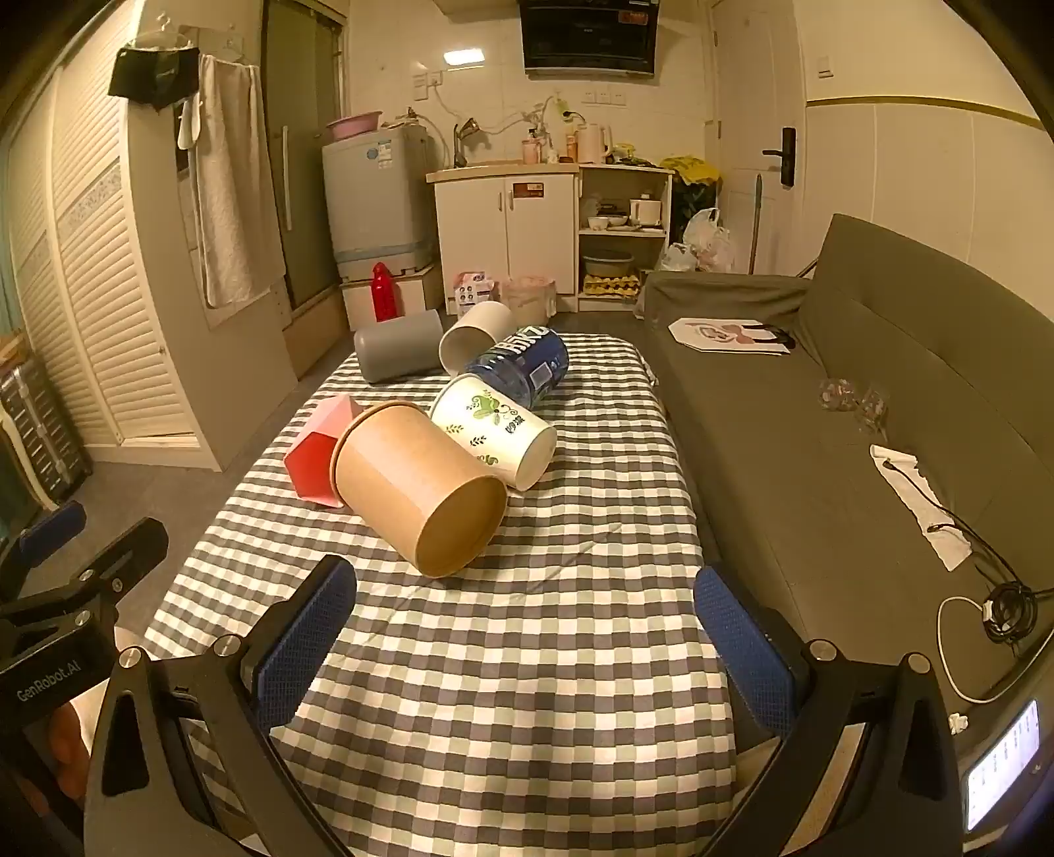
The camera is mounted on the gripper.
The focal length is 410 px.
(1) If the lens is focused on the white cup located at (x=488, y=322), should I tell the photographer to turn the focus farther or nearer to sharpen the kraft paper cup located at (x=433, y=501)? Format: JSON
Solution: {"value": "nearer"}
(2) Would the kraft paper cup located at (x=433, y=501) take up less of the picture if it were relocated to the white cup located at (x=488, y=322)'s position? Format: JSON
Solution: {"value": "yes"}
